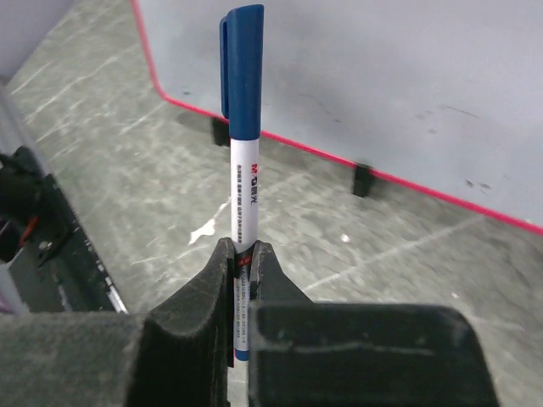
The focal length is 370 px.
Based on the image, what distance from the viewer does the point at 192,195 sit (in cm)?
41.1

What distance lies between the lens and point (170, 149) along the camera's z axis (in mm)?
441

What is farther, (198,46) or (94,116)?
(94,116)

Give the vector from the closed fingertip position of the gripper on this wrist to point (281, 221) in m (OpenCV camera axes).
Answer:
(0.018, 0.000, 0.212)

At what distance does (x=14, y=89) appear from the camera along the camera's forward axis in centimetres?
62.0

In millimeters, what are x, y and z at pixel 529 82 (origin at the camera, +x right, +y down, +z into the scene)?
(146, -68, 209)

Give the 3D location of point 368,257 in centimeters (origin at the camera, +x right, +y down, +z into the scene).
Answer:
(8.4, 4.7, 32.0)

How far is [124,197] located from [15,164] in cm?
18.2

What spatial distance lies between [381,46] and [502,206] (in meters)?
0.140

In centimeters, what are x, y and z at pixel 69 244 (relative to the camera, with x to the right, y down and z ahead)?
(-25.8, 5.3, 46.4)

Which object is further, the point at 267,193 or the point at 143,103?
the point at 143,103

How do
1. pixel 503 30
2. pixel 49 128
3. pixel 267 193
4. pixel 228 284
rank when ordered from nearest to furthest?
pixel 228 284
pixel 503 30
pixel 267 193
pixel 49 128

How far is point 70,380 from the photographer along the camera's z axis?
0.100 ft

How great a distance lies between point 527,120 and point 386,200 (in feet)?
0.417

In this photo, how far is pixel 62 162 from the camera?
0.517 meters

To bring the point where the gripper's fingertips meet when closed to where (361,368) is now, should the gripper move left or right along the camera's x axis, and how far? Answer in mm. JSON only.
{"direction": "right", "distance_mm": 16}

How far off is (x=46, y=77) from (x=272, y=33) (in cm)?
48.9

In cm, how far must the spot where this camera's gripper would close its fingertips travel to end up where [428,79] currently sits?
17.4

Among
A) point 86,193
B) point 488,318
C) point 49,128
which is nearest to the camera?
point 488,318

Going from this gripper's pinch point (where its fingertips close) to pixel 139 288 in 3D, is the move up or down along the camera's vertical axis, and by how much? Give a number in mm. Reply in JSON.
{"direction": "down", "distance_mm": 77}

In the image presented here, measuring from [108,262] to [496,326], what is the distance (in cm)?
39.6

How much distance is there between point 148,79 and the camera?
491 millimetres

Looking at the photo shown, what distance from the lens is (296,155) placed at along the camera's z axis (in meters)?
0.373

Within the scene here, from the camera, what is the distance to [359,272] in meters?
0.320

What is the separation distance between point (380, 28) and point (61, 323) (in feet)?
0.841

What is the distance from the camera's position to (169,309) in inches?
3.16
